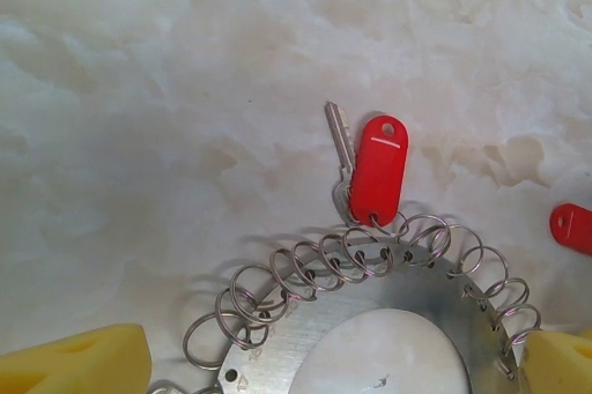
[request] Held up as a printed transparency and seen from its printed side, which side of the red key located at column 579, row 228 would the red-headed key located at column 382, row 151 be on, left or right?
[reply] left
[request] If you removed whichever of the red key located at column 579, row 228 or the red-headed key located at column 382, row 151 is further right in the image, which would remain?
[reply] the red-headed key
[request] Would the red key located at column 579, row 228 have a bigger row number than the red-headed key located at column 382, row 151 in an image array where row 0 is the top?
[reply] yes
